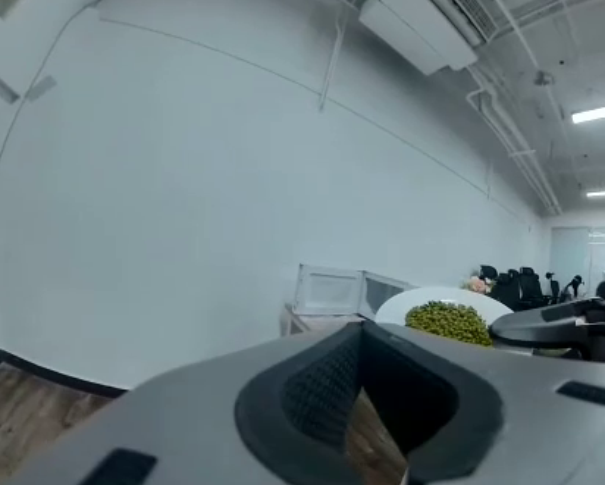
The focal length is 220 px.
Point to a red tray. I don't see a red tray.
Point to the peas. (x=448, y=319)
